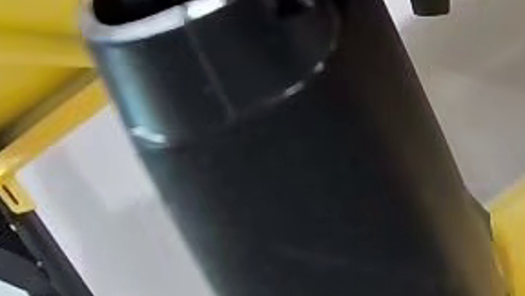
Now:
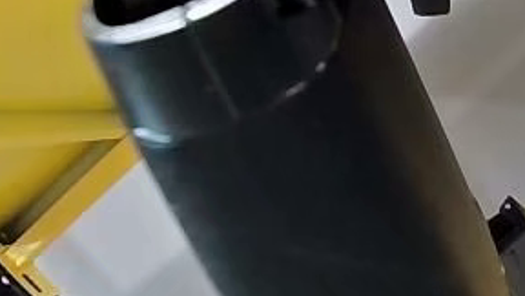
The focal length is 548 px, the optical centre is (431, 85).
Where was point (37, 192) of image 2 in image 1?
[24, 109]
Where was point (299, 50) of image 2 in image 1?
on the gripper
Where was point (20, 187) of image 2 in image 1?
[5, 101]
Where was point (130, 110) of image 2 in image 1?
on the gripper
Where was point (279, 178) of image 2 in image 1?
on the gripper
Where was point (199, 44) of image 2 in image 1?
on the gripper
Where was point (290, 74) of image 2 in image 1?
on the gripper
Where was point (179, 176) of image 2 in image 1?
on the gripper
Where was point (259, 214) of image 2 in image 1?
on the gripper
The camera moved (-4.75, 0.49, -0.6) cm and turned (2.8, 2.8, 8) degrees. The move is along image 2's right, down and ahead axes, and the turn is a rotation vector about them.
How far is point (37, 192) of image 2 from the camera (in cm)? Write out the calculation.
In image 1: (24, 109)
Lens distortion: small
Without the rotation = (24, 109) rotated by (-2.8, -2.8, -8) degrees = (-12, 198)
Shift in x = -12 - 37 = -49 px
Pixels from centre = -12 - 431 = -443 px
Depth = (focal length * move right - pixels from centre * move ahead) / shift = (548 * (-4.75) - (-443) * (-0.6)) / (-49) = (-2603 - 265.8) / (-49) = -2868.8 / (-49) = 58.5 cm
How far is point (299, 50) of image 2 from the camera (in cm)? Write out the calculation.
In image 1: it moves with the camera, so can't triangulate
Depth by eye ≈ 6.3 cm
